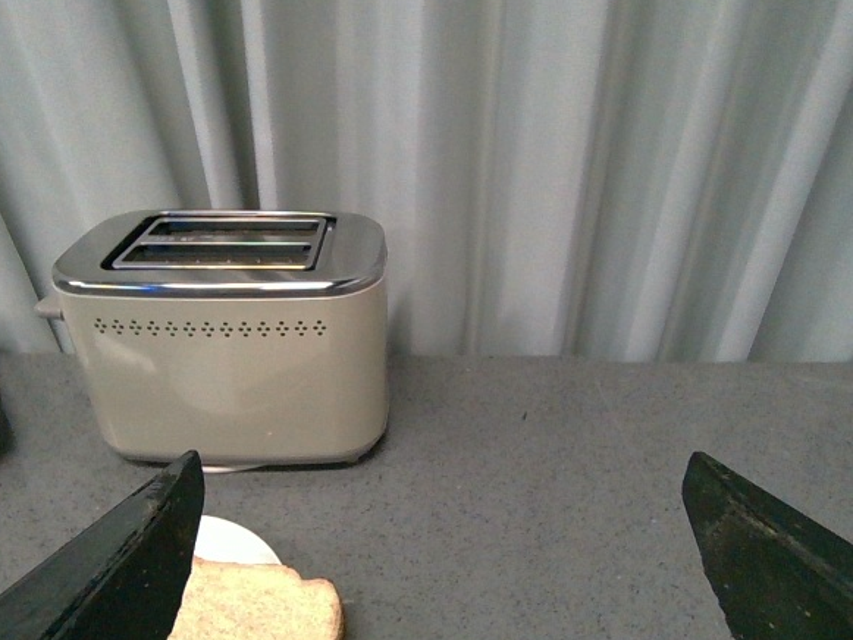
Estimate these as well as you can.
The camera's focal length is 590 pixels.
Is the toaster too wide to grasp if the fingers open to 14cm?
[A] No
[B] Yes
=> [B]
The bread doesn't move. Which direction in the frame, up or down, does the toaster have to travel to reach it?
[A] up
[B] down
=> [B]
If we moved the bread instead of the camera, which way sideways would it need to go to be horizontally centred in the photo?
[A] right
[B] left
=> [A]
